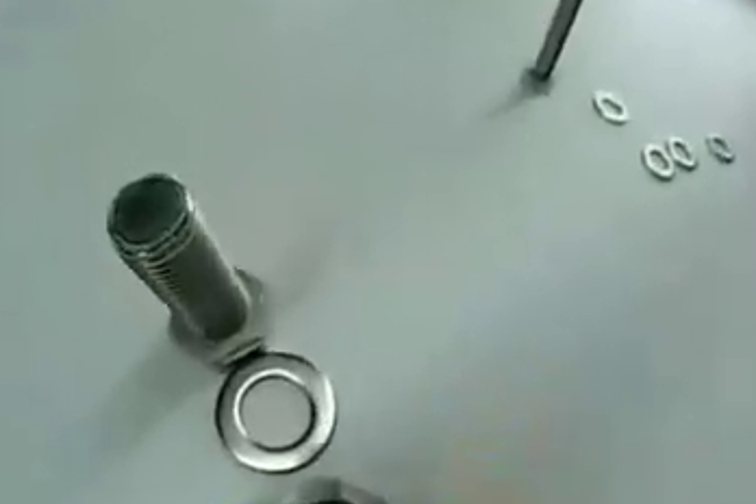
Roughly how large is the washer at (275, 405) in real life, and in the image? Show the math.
Real span ~ 3.6 cm
Edges: (275, 353), (275, 472)
Apparent span = 472 - 353 = 119 px
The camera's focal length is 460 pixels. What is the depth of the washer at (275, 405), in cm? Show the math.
Distance from the camera = focal length * real span / apparent span = 460 * 3.6 / 119 = 13.9 cm
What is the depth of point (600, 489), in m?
0.12
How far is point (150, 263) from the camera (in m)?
0.08
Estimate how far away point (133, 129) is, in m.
0.18
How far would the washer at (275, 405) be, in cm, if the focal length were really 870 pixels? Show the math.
Distance from the camera = focal length * real span / apparent span = 870 * 3.6 / 119 = 26.3 cm
